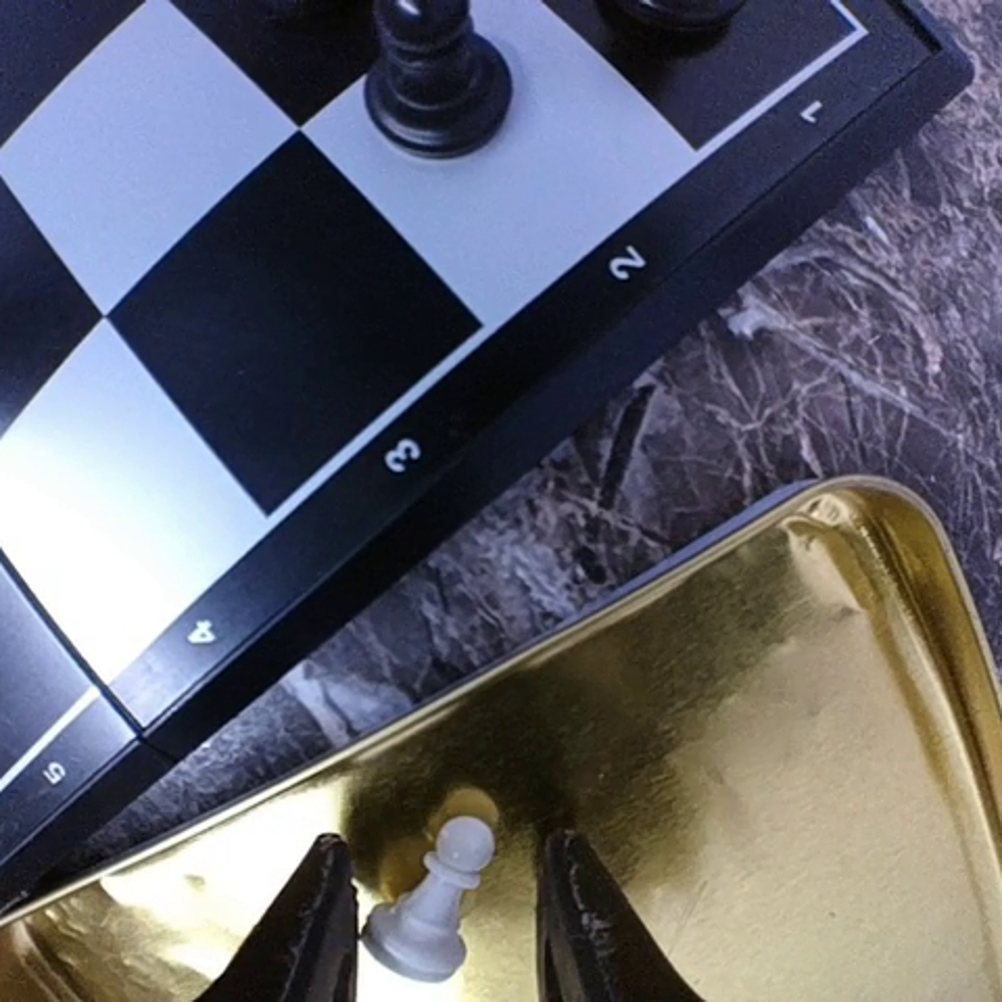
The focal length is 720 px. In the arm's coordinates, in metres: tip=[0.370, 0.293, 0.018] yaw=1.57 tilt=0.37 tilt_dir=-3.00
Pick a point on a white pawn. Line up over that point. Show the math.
White pawn: pixel (410, 934)
Where the gripper would land: (447, 865)
Gap right in the image ≈ -0.005 m
Gap up in the image ≈ -0.006 m
Image right, in the arm's axes = (cos(yaw), sin(yaw)) = (cos(1.57), sin(1.57)) = (0.001, 1.000)
Image up, in the arm's axes = (-sin(yaw), cos(yaw)) = (-1.000, 0.001)
Move = gap right × image right + gap up × image up = -0.005 × (0.001, 1.000) + (-0.006) × (-1.000, 0.001) = (0.006, -0.005) m
Goal = tip + move = (0.370, 0.293) + (0.006, -0.005) = (0.376, 0.288) m
Length of the move = √(0.006² + (-0.005)²) = 0.008 m
Lined up before the move (within 0.02 m)? 0.008 < 0.02, so yes
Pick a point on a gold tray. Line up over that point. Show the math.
Gold tray: pixel (771, 731)
Where the gripper would land: (447, 865)
Gap right in the image ≈ 0.046 m
Gap up in the image ≈ 0.020 m
Image right, in the arm's axes = (cos(yaw), sin(yaw)) = (cos(1.57), sin(1.57)) = (0.001, 1.000)
Image up, in the arm's axes = (-sin(yaw), cos(yaw)) = (-1.000, 0.001)
Move = gap right × image right + gap up × image up = 0.046 × (0.001, 1.000) + 0.020 × (-1.000, 0.001) = (-0.020, 0.046) m
Goal = tip + move = (0.370, 0.293) + (-0.020, 0.046) = (0.350, 0.339) m
Length of the move = √((-0.020)² + 0.046²) = 0.050 m
Lined up before the move (within 0.02 m)? 0.050 ≥ 0.02, so no
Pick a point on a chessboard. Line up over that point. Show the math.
Chessboard: pixel (168, 355)
Where the gripper would land: (447, 865)
Gap right in the image ≈ -0.031 m
Gap up in the image ≈ 0.070 m
Image right, in the arm's axes = (cos(yaw), sin(yaw)) = (cos(1.57), sin(1.57)) = (0.001, 1.000)
Image up, in the arm's axes = (-sin(yaw), cos(yaw)) = (-1.000, 0.001)
Move = gap right × image right + gap up × image up = -0.031 × (0.001, 1.000) + 0.070 × (-1.000, 0.001) = (-0.070, -0.031) m
Goal = tip + move = (0.370, 0.293) + (-0.070, -0.031) = (0.300, 0.262) m
Length of the move = √((-0.070)² + (-0.031)²) = 0.077 m
Lined up before the move (within 0.02 m)? 0.077 ≥ 0.02, so no
